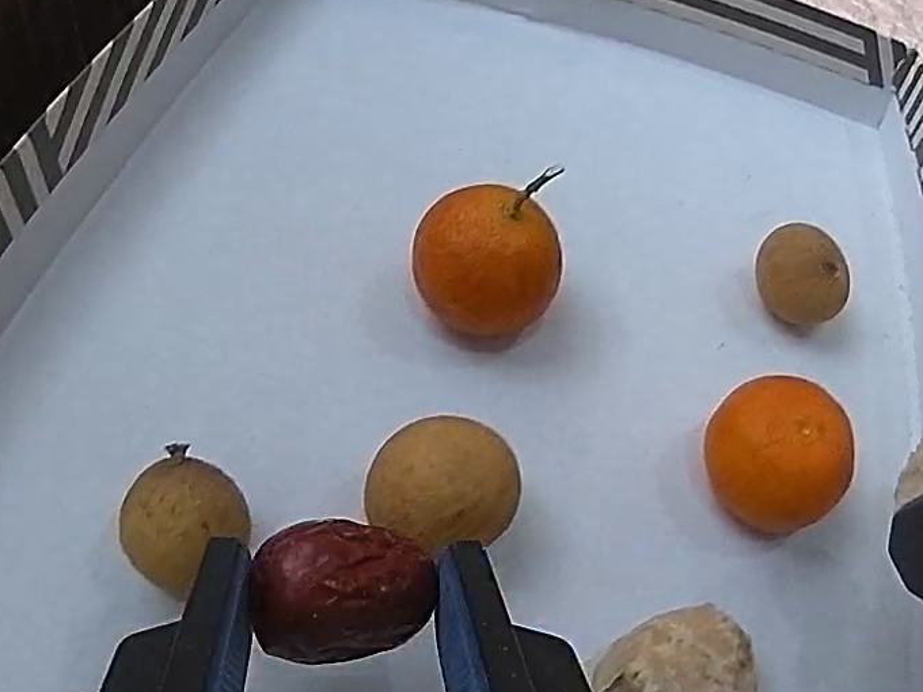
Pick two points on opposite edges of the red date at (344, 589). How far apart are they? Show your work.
True span ≈ 2.0 cm
Endpoints: (344, 520), (344, 660)
Span in the image = 660 − 520 = 140 px
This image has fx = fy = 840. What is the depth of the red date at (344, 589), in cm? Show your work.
Distance = focal length × true span / span in the image = 840 × 2.0 / 140 = 12.0 cm
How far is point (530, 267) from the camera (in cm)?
16.4
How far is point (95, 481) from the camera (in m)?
0.162
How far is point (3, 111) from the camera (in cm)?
40.6
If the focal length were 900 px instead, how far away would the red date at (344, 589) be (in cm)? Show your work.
Distance = focal length × true span / span in the image = 900 × 2.0 / 140 = 12.9 cm
